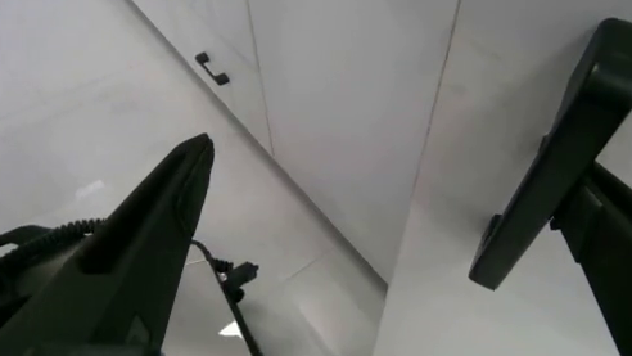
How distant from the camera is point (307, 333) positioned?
0.706 metres

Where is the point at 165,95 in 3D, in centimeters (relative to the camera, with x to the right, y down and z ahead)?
(-37.0, -20.2, 105.0)

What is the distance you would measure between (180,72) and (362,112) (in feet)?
2.555

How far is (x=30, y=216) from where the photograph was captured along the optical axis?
913 millimetres

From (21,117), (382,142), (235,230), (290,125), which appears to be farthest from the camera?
(21,117)

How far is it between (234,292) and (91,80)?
0.813 metres

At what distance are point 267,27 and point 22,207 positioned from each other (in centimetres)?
72.0

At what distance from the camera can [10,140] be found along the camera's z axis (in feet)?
3.399

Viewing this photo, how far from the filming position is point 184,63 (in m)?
1.101

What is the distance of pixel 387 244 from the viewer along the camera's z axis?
1.839 feet

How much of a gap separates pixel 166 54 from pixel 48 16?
47.3 cm

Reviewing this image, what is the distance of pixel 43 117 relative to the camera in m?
1.062

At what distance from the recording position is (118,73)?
1.105m

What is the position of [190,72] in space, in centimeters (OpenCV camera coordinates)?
(-31.9, -26.8, 108.1)

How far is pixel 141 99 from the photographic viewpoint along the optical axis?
1052 mm

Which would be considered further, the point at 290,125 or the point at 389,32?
the point at 290,125

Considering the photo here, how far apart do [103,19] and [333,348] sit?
3.654ft

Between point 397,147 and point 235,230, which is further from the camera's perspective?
point 235,230

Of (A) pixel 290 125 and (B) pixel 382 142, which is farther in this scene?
(A) pixel 290 125

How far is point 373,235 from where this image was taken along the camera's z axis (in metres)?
0.587

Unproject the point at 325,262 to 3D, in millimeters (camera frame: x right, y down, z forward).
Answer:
(16, 152, 765)

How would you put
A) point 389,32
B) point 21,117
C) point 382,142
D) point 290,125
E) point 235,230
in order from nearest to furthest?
point 389,32, point 382,142, point 290,125, point 235,230, point 21,117

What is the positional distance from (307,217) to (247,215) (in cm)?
12.2
